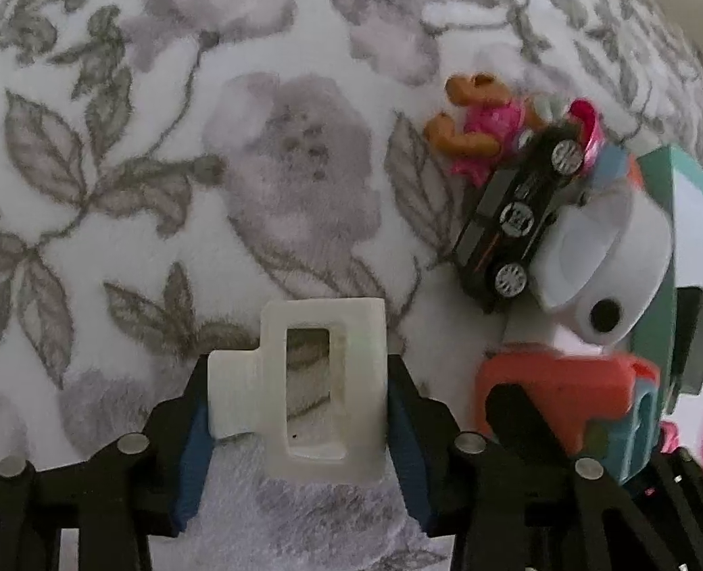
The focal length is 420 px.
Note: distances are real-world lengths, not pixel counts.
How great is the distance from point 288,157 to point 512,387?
0.109 metres

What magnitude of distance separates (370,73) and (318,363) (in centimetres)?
11.4

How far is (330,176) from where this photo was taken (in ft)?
0.467

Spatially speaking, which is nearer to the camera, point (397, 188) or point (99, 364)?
point (99, 364)

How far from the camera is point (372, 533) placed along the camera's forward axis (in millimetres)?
137

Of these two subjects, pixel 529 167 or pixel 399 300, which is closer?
pixel 529 167

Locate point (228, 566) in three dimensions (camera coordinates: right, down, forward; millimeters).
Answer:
(-40, 102, 119)

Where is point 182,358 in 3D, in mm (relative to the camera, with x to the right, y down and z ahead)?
(-52, 24, 122)

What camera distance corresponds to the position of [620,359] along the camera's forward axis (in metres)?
0.100

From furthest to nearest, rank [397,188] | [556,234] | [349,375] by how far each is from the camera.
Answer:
[397,188] > [556,234] > [349,375]

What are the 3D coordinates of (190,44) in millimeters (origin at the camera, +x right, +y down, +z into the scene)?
(-59, -92, 130)

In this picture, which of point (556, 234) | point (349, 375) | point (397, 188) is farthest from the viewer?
point (397, 188)

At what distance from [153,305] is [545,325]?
135 millimetres

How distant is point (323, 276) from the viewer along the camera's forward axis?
13.9 centimetres

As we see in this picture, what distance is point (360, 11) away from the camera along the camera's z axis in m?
0.154

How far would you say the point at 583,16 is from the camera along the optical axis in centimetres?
20.2

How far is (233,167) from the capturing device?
13.2cm

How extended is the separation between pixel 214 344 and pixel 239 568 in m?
0.084

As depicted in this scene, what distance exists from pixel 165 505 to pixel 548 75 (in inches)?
9.47

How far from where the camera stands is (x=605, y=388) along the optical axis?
99 mm

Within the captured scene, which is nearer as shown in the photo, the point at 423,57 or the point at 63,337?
the point at 63,337

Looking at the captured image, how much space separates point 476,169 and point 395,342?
70 millimetres

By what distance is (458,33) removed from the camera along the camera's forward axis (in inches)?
6.64
